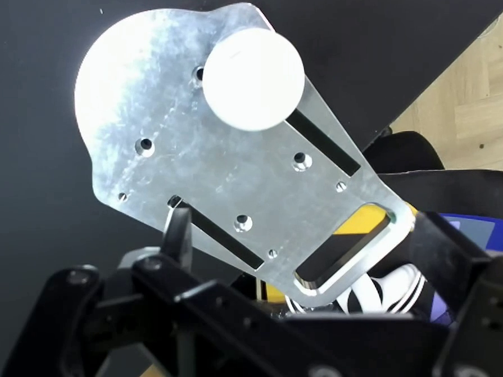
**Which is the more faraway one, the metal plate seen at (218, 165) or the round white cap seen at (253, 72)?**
the metal plate

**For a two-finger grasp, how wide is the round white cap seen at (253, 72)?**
The round white cap seen at (253, 72): about 5.4 centimeters.

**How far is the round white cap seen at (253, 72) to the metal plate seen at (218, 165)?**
Estimated: 12.7 centimeters.

